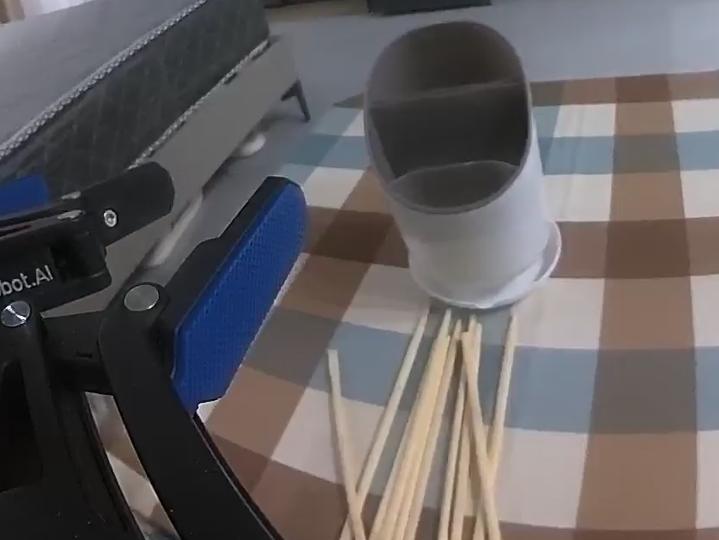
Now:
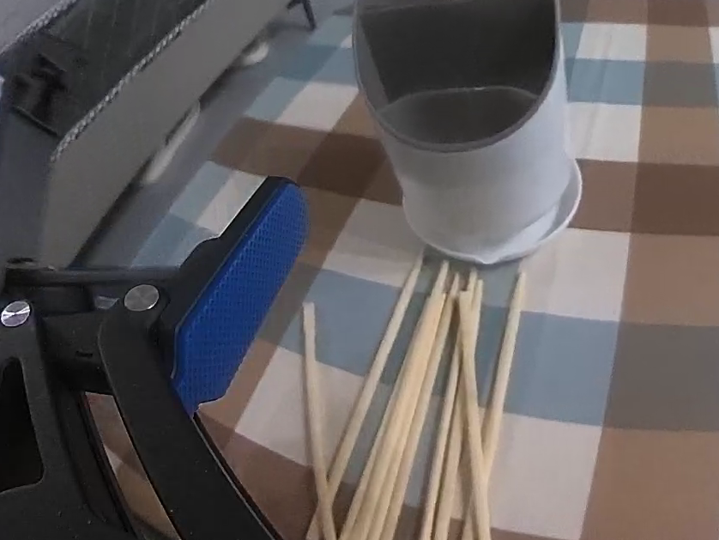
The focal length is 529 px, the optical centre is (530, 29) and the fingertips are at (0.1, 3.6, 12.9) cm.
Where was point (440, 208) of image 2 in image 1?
[442, 262]
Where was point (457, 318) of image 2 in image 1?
[460, 355]
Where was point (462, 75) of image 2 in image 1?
[453, 154]
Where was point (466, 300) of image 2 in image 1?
[467, 340]
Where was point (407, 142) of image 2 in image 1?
[413, 207]
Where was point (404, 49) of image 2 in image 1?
[405, 135]
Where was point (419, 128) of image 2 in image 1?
[422, 196]
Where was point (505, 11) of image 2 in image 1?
[486, 102]
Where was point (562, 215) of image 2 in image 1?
[545, 267]
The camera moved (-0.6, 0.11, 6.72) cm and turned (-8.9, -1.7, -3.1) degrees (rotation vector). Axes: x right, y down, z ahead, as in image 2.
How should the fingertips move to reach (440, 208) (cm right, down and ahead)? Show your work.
Same point in image 1: (442, 262)
Lens distortion: too large to triangulate
Depth ≈ 27.2 cm
Right of the camera ≈ -4.9 cm
Down from the camera ≈ 9.7 cm
Offset = (right, down, depth) − fingertips = (-4.9, 9.7, 27.2) − (0.1, 3.6, 12.9) = (-5.0, 6.1, 14.3) cm
Is that point where the fingertips would close? no
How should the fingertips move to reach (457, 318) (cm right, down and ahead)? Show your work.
Same point in image 1: (460, 355)
Lens distortion: too large to triangulate
Depth ≈ 26.6 cm
Right of the camera ≈ -4.2 cm
Down from the camera ≈ 16.4 cm
Offset = (right, down, depth) − fingertips = (-4.2, 16.4, 26.6) − (0.1, 3.6, 12.9) = (-4.3, 12.8, 13.7) cm
Is that point where the fingertips would close? no
